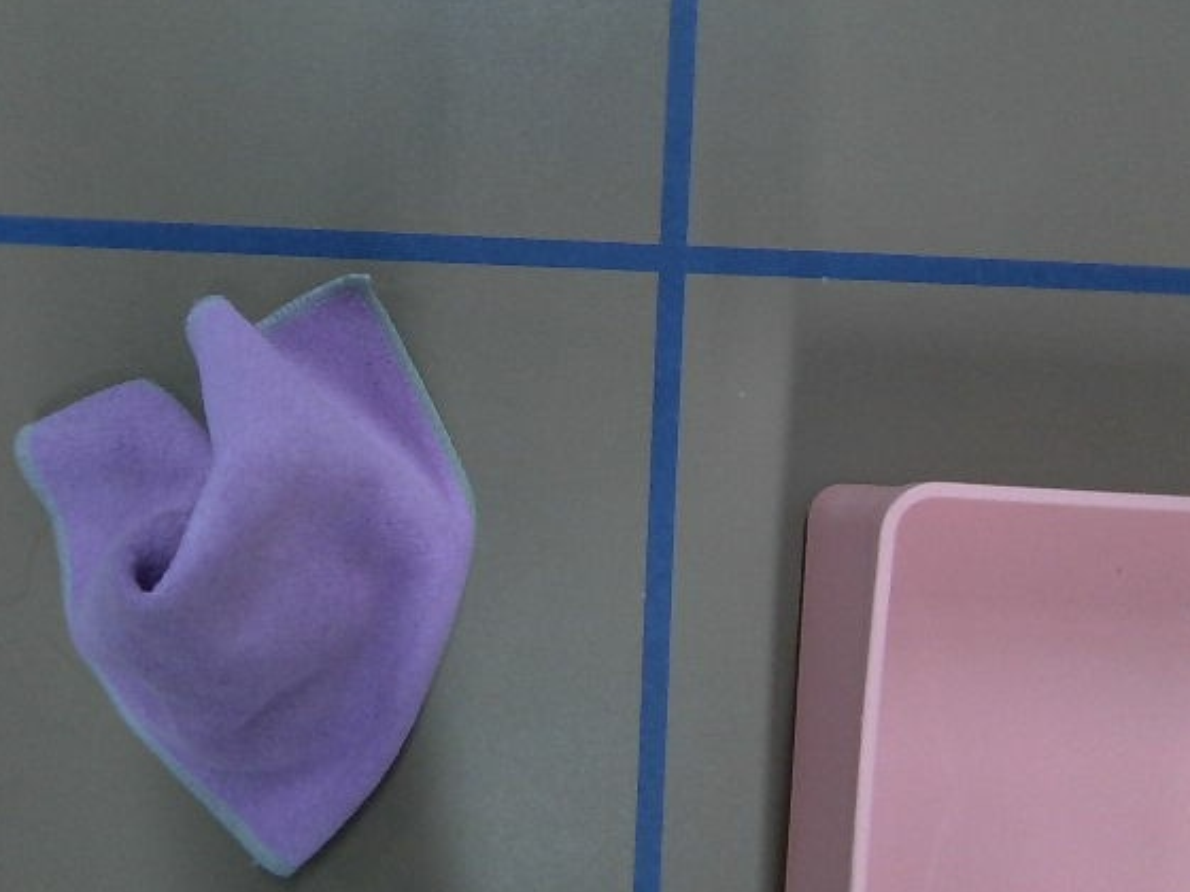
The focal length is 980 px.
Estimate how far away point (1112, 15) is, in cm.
36.5
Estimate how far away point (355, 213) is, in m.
0.36
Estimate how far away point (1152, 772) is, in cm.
37.1
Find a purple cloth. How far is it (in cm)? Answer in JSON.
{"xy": [266, 565], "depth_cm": 29.7}
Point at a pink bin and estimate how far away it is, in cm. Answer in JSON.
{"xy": [1023, 714], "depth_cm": 36.9}
